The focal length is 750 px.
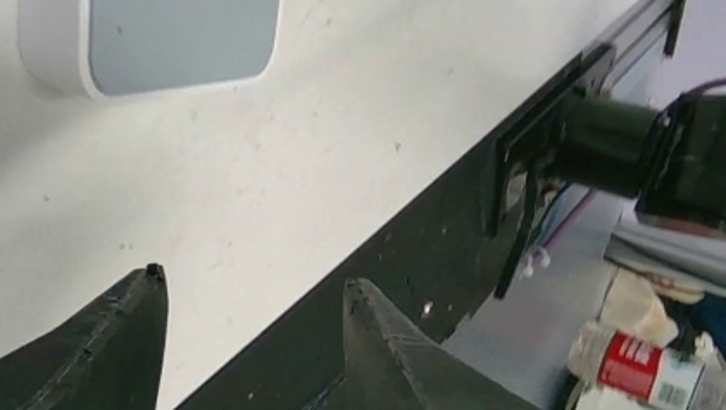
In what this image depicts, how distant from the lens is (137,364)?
0.390ft

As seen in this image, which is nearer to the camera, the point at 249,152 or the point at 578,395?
the point at 249,152

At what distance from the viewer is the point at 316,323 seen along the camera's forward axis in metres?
0.327

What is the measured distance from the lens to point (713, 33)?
74.6 centimetres

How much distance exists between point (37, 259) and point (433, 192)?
0.242 m

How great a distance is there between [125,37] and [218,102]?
2.65 inches

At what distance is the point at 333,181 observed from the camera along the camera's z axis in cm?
30.5

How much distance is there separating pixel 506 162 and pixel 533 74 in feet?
0.191

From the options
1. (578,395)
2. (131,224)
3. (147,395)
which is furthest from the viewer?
(578,395)

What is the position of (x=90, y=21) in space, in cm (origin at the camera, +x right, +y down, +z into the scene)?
(-5.8, -3.9, 15.2)

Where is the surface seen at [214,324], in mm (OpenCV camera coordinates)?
(-54, 43, 264)

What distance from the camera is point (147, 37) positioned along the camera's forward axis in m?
0.167

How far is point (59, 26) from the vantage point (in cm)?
15.3

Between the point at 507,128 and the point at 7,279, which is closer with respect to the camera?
the point at 7,279

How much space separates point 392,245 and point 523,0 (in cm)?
15.7

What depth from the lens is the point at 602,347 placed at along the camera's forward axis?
85.4cm

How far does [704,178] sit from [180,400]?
1.092 feet

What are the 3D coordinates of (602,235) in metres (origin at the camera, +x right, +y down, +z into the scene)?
(0.248, 0.032, 0.814)

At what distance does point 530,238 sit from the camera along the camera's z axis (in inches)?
21.47

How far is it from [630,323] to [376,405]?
0.905 meters

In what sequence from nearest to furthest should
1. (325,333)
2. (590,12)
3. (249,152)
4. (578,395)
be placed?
(249,152)
(325,333)
(590,12)
(578,395)

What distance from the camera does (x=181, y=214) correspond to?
0.755 ft
